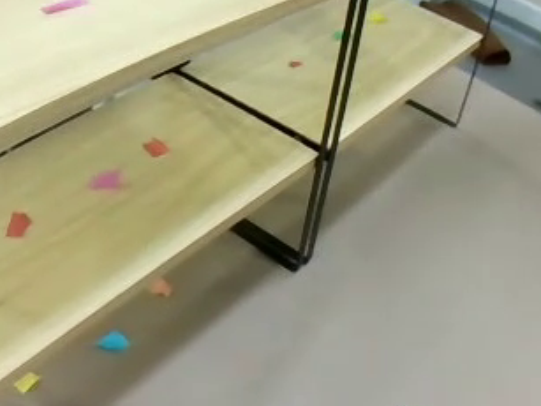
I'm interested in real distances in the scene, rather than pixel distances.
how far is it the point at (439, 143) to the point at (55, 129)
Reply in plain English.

My estimate is 0.567 metres.

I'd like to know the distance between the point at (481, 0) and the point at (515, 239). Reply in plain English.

Around 2.824 metres.

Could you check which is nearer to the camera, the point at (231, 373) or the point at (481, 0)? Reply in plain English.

The point at (231, 373) is nearer.

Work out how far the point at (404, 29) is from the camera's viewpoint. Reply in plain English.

Its depth is about 0.835 metres.

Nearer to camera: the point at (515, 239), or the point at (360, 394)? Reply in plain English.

Should be the point at (360, 394).

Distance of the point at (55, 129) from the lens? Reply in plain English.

I'd estimate 0.588 metres.

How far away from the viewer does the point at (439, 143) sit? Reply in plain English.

Looks like 0.927 metres.

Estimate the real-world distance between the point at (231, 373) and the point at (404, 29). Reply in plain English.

My estimate is 0.512 metres.

